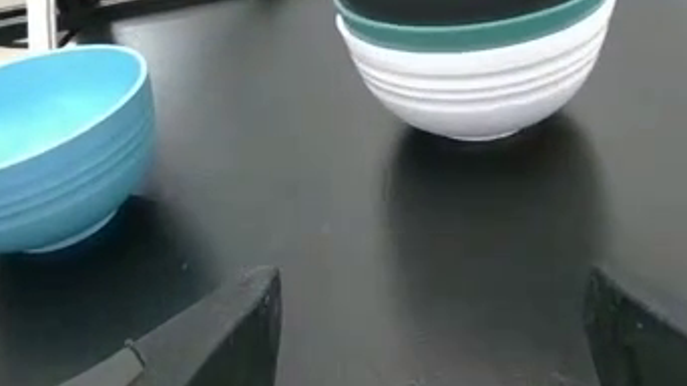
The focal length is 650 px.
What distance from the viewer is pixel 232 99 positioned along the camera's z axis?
1.631 ft

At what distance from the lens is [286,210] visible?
1.189ft

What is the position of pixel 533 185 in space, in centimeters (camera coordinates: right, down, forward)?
(9.9, -0.4, 33.3)

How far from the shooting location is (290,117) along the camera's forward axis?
452mm

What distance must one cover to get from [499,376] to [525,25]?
146 millimetres

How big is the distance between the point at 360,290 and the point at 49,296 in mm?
167

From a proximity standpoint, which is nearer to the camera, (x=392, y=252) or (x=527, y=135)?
(x=392, y=252)

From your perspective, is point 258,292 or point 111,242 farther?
point 111,242

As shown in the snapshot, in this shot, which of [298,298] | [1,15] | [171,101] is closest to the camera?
[298,298]

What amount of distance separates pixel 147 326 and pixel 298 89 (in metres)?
0.234

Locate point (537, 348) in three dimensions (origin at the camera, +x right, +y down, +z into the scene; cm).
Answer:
(7.6, 6.1, 25.0)

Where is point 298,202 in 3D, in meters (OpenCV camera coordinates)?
(-0.025, 0.005, 0.365)

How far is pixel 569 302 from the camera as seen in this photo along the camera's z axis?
266mm

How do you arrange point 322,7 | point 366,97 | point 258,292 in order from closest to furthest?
point 258,292 → point 366,97 → point 322,7

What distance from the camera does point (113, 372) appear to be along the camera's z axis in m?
0.069

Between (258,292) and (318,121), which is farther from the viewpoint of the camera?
(318,121)

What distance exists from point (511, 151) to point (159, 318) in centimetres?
20.6

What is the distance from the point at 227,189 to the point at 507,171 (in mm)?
163

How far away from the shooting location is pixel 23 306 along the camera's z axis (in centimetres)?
33.9

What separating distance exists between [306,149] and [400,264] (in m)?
0.132

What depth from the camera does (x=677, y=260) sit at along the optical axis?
27.1 cm

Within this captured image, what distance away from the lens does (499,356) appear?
25.2 centimetres

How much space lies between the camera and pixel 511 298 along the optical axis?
27.4cm
